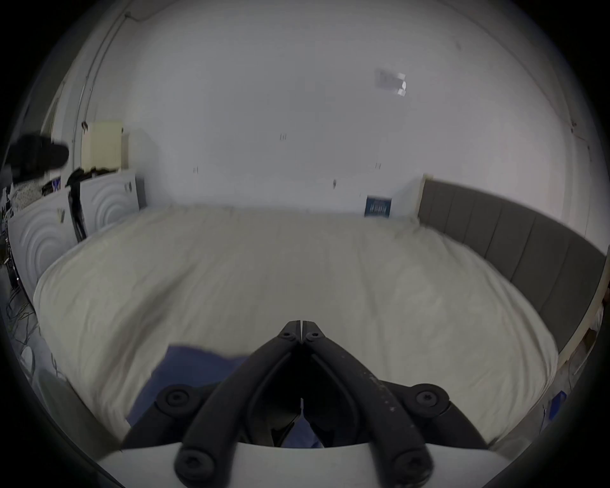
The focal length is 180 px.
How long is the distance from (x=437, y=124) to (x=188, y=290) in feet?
5.195

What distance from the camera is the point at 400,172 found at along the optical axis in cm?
101.6

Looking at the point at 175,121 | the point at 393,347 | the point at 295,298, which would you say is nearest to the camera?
the point at 393,347

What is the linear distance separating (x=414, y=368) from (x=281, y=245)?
0.500 meters

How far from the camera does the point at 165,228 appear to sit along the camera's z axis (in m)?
0.660

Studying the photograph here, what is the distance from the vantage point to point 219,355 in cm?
22.5

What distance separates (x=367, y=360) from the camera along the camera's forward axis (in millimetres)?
239

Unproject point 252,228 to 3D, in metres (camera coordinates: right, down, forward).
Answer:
(-0.220, -0.068, 0.727)

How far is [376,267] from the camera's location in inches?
19.16

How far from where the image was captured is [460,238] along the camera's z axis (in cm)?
60.6

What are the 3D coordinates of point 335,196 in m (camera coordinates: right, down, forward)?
(0.194, -0.307, 1.114)

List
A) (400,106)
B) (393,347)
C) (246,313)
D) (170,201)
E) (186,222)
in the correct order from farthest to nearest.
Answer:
(170,201)
(400,106)
(186,222)
(246,313)
(393,347)

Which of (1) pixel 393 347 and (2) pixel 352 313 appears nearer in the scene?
(1) pixel 393 347

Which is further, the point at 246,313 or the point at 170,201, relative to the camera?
the point at 170,201

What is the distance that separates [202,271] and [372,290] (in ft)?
1.399

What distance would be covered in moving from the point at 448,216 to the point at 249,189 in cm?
117.8

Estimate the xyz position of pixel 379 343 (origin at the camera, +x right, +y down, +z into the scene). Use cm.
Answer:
(12.9, 17.2, 26.7)

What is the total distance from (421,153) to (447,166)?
0.248 m

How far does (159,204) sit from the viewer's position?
3.862ft

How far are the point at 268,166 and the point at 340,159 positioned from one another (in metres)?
0.448

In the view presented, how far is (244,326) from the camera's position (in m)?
0.288

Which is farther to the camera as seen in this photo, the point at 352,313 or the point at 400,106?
the point at 400,106

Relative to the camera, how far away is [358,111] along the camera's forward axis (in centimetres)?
88.1
